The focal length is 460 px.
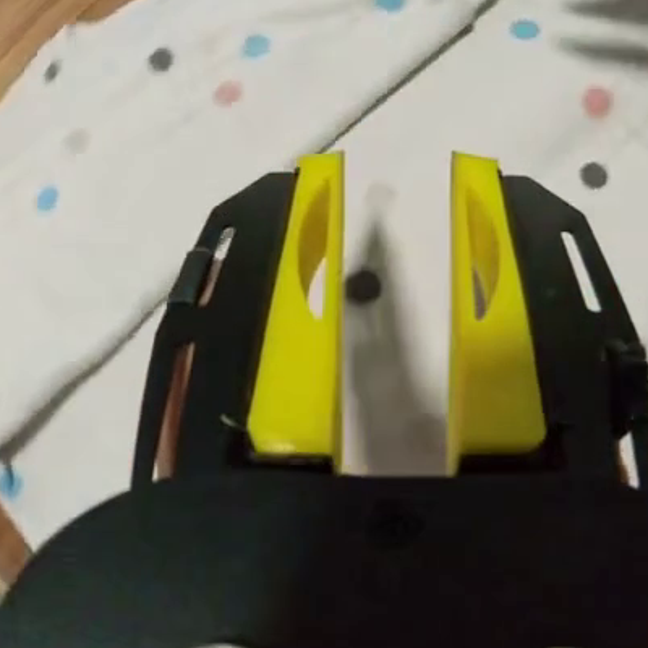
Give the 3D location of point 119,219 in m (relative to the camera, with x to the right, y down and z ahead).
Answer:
(-0.172, -0.076, 0.359)

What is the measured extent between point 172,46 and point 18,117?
0.201 metres

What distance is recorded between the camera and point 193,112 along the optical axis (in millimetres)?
358

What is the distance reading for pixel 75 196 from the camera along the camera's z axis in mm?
371

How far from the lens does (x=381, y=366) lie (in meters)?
0.303

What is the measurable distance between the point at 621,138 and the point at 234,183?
12.03 inches

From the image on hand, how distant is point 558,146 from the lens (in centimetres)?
29.1

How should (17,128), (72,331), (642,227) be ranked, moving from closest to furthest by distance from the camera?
(642,227)
(72,331)
(17,128)

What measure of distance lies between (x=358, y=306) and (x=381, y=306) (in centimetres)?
1.5

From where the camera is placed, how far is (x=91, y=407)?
34.5cm

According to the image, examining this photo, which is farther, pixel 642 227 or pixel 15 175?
pixel 15 175

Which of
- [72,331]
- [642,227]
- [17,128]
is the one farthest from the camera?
[17,128]

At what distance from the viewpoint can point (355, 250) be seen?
30.7 cm

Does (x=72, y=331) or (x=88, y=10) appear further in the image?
(x=88, y=10)

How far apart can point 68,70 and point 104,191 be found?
0.181 meters

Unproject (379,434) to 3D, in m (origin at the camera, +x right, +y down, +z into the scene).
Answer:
(0.034, 0.072, 0.298)

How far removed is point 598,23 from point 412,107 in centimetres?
19.5

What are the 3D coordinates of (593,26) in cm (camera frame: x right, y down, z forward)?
(23.5, -24.5, 29.0)

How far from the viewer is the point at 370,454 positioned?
0.298m

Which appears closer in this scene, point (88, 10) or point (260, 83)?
point (260, 83)

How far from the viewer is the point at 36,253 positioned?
0.368 m

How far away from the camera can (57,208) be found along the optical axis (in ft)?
1.225

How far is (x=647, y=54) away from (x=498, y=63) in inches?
5.53
